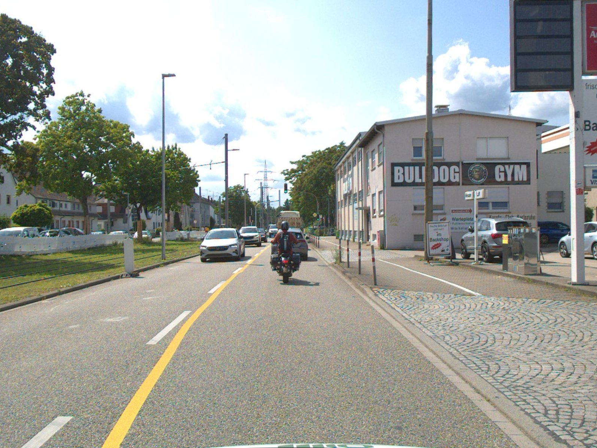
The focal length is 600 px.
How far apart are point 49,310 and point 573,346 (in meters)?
8.82

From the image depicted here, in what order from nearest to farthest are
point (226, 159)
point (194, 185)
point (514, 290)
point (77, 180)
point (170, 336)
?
point (170, 336) < point (514, 290) < point (77, 180) < point (226, 159) < point (194, 185)

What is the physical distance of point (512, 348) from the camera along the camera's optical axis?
24.2 feet

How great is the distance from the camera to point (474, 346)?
297 inches

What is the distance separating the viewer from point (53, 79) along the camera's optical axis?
1241 inches

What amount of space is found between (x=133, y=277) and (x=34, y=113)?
60.4 ft

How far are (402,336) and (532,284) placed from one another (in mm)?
6773

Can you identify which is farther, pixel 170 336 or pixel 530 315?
pixel 530 315

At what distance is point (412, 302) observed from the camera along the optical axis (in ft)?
38.8

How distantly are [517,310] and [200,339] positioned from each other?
549 cm

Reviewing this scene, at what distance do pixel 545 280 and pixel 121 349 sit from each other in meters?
10.7

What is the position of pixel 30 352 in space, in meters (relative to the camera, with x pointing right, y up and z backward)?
(-3.21, -1.48, -7.21)

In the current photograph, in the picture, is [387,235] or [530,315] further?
[387,235]

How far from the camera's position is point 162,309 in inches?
420

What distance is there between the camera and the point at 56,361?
6753mm

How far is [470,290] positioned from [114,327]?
7.66 metres

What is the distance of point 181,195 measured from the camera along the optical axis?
258 feet

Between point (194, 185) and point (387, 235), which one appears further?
point (194, 185)

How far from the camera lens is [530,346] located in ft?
24.5

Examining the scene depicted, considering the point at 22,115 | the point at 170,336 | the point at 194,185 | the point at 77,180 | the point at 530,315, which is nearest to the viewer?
the point at 170,336

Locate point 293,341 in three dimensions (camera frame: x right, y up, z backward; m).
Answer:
(-0.07, -1.47, -7.93)

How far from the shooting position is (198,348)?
7.34m

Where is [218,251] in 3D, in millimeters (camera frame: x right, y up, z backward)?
(-3644, -1177, -27589)
